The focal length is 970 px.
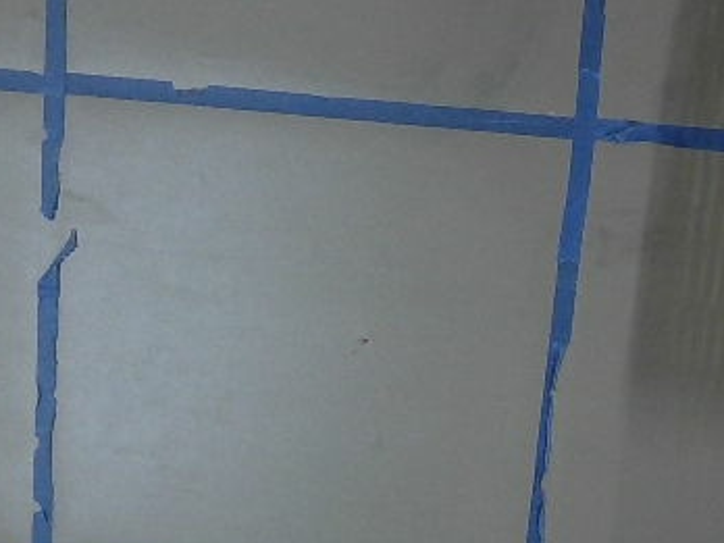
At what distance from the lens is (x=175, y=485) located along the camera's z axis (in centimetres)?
49.1

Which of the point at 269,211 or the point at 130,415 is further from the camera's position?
the point at 130,415

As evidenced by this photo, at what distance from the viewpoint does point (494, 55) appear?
16.89 inches

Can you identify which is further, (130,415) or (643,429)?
(130,415)

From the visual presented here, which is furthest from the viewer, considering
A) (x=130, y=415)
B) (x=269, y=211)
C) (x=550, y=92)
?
(x=130, y=415)

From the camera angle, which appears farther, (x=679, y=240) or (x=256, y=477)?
(x=256, y=477)

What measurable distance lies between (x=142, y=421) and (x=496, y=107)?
22.8cm

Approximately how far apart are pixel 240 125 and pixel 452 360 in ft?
0.484

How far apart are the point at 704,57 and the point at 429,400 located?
0.204 meters

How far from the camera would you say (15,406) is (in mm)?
494

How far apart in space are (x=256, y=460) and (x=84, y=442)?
0.278 feet

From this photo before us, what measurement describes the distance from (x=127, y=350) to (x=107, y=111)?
0.373 ft

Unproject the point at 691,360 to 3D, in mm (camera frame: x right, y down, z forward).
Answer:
(155, 43, 443)

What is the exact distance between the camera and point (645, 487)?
45.8 centimetres

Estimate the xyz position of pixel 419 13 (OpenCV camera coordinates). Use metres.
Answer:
(0.026, -0.116, 0.430)

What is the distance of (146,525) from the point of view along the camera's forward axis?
19.56 inches

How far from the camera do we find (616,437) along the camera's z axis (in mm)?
455

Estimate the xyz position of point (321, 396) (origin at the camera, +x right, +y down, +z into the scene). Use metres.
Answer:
(-0.019, 0.060, 0.471)

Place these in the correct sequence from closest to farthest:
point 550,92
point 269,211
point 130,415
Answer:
point 550,92 < point 269,211 < point 130,415

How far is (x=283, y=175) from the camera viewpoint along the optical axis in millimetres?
453

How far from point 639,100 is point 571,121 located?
0.032 m

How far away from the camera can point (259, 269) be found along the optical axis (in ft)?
1.521

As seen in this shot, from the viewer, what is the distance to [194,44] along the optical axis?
0.447 metres
